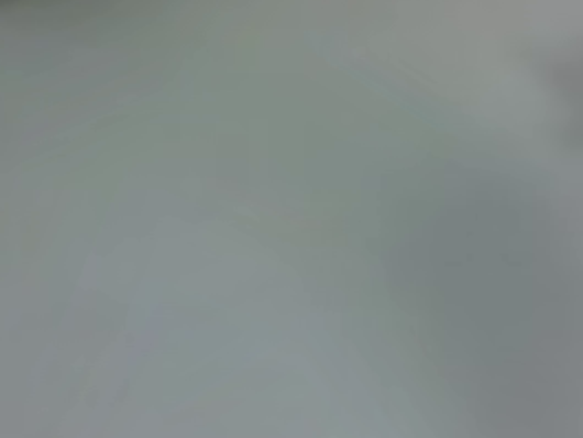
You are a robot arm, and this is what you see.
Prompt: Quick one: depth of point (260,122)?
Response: 31.2 cm

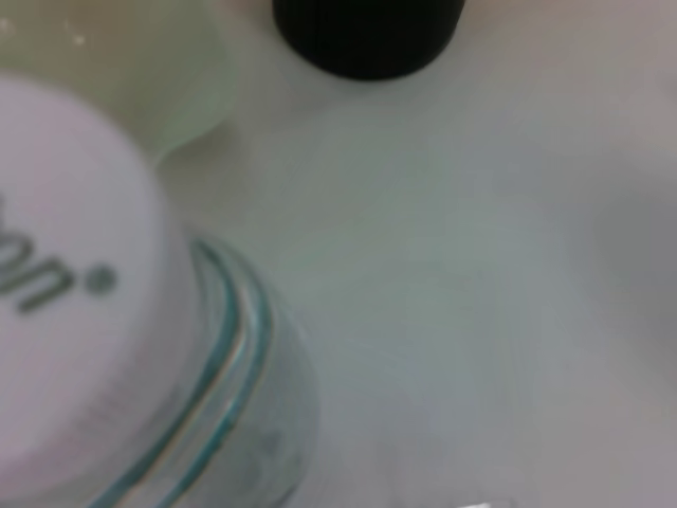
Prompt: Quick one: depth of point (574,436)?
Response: 22.6 cm

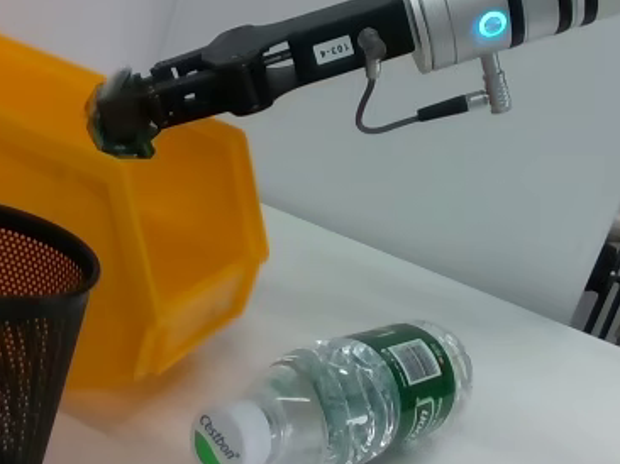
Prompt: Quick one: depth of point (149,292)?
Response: 44.9 cm

